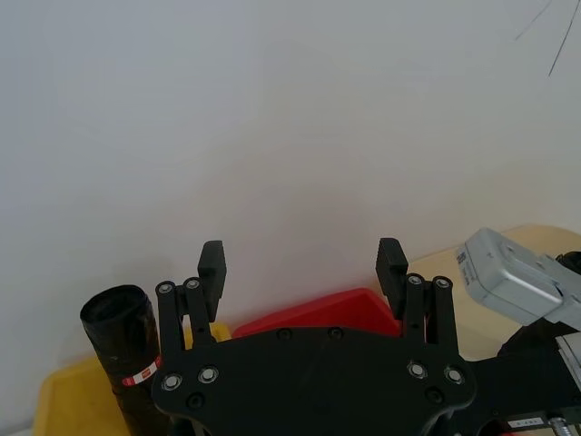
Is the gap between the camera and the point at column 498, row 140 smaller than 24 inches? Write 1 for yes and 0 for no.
1
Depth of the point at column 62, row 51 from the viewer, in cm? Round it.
Its depth is about 25 centimeters.
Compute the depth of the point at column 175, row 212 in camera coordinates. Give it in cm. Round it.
32 centimeters or so.
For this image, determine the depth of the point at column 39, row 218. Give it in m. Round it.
0.29 meters or so.
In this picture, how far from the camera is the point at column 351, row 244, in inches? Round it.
The point at column 351, row 244 sits about 17 inches away.
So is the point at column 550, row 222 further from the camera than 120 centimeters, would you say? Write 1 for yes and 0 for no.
0
